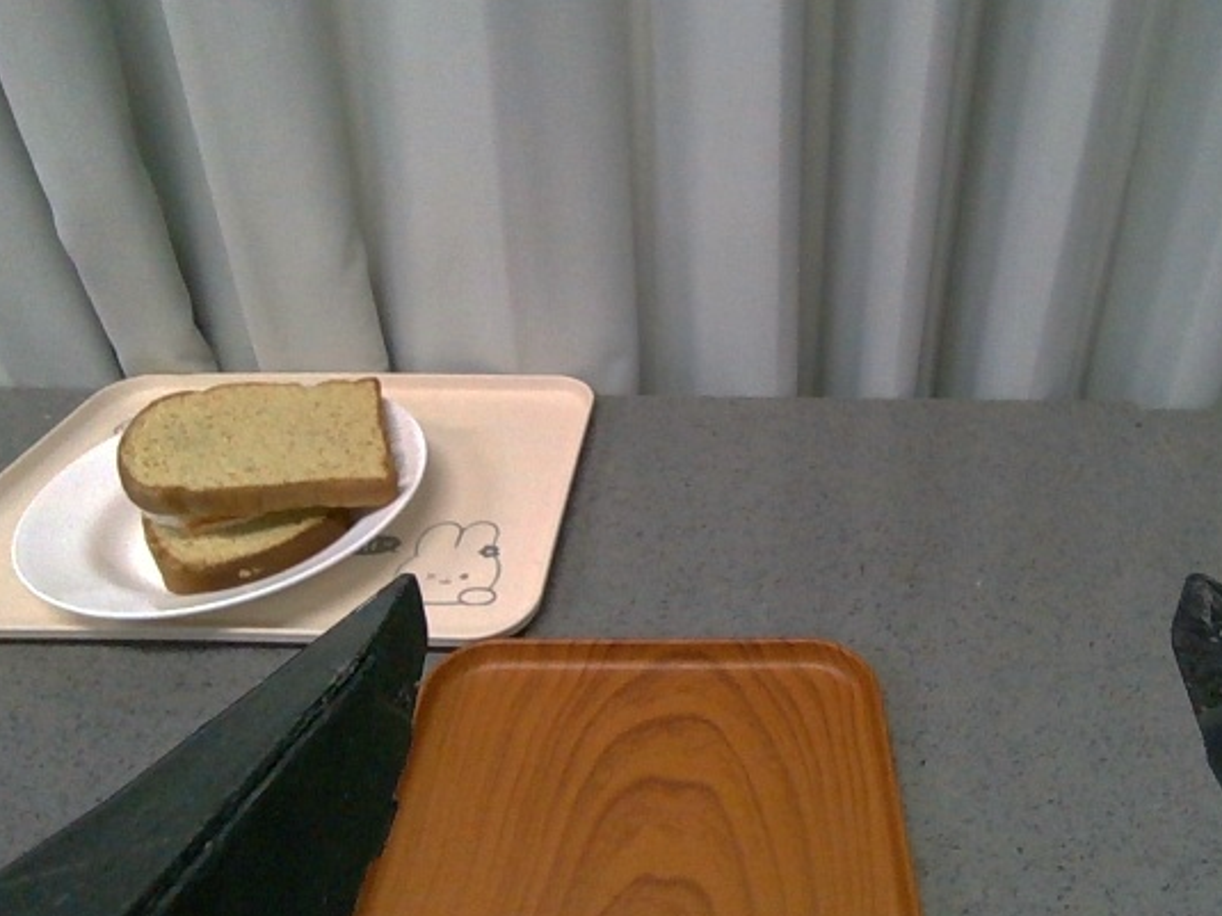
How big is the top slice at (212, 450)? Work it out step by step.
Actual size ≈ 14.0 cm
Edges: (117, 457), (386, 439)
Apparent size = √((386 − 117)² + (457 − 439)²) = 270 px
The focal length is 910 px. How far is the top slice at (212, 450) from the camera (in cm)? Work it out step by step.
Depth = focal length × actual size ÷ apparent size = 910 × 14.0 ÷ 270 = 47.2 cm
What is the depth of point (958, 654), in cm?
46.6
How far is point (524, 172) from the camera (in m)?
0.600
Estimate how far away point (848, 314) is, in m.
0.678
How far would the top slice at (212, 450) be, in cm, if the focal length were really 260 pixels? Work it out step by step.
Depth = focal length × actual size ÷ apparent size = 260 × 14.0 ÷ 270 = 13.5 cm
